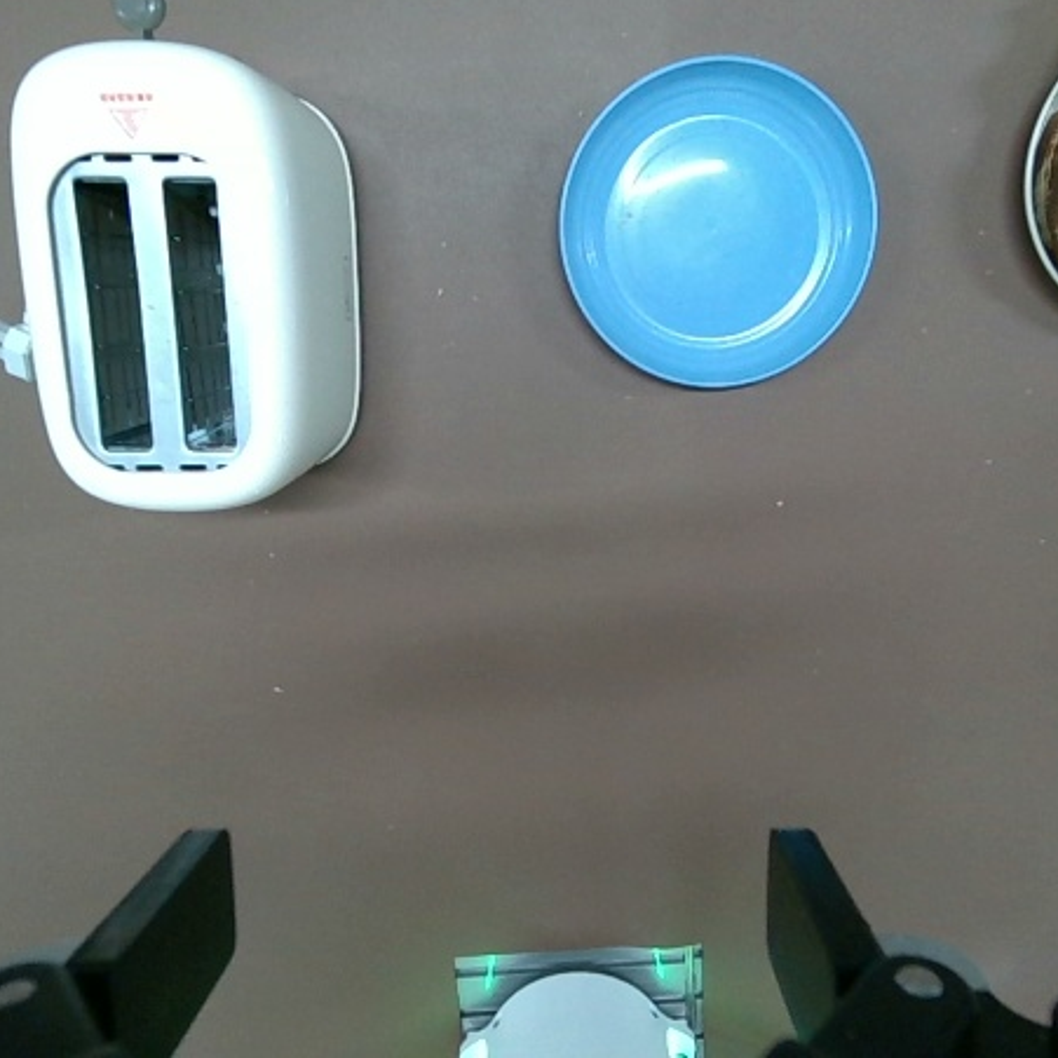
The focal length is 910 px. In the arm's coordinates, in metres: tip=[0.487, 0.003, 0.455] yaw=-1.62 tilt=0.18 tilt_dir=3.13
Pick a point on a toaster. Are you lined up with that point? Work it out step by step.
Toaster: at (186, 341)
Spot straight below the gripper: (541, 416)
Error right in the picture ≈ -0.176 m
Error up in the picture ≈ 0.066 m
Picture right, in the arm's axes = (cos(yaw), sin(yaw)) = (cos(-1.62), sin(-1.62)) = (-0.049, -0.999)
Picture up, in the arm's axes = (-sin(yaw), cos(yaw)) = (0.999, -0.049)
Move = error right · picture right + error up · picture up = -0.176 · (-0.049, -0.999) + 0.066 · (0.999, -0.049) = (0.075, 0.173) m
Goal = tip + move = (0.487, 0.003) + (0.075, 0.173) = (0.562, 0.176) m
Length of the move = √(0.075² + 0.173²) = 0.189 m
Lined up (within 0.02 m)? 0.189 ≥ 0.02, so no
